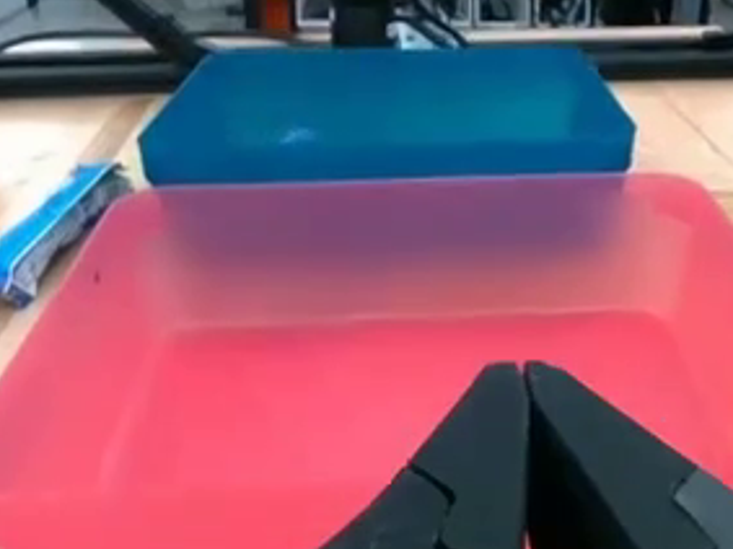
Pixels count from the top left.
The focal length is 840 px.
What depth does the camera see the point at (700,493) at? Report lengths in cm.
6.8
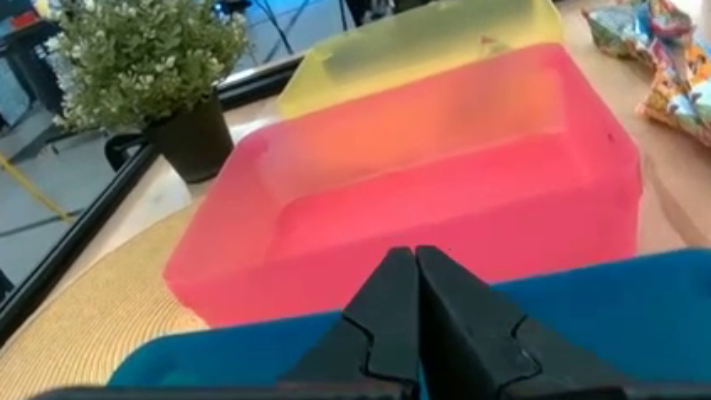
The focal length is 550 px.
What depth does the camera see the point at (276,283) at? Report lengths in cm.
28.7
